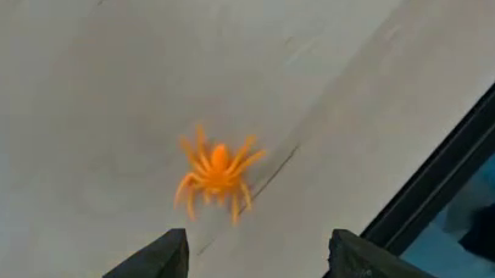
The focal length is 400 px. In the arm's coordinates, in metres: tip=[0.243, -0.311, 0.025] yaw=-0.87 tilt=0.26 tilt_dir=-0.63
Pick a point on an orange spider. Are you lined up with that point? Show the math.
Orange spider: at (217, 176)
Going straight down, the gripper lands at: (231, 208)
Error right in the picture: about -0.005 m
Error up in the picture: about 0.012 m
Picture right, in the arm's axes = (cos(yaw), sin(yaw)) = (cos(-0.87), sin(-0.87)) = (0.645, -0.764)
Picture up, in the arm's axes = (-sin(yaw), cos(yaw)) = (0.764, 0.645)
Move = error right * picture right + error up * picture up = -0.005 * (0.645, -0.764) + 0.012 * (0.764, 0.645) = (0.006, 0.012) m
Goal = tip + move = (0.243, -0.311) + (0.006, 0.012) = (0.249, -0.299) m
Length of the move = sqrt(0.006^2 + 0.012^2) = 0.013 m
Lined up (within 0.02 m)? 0.013 < 0.02, so yes
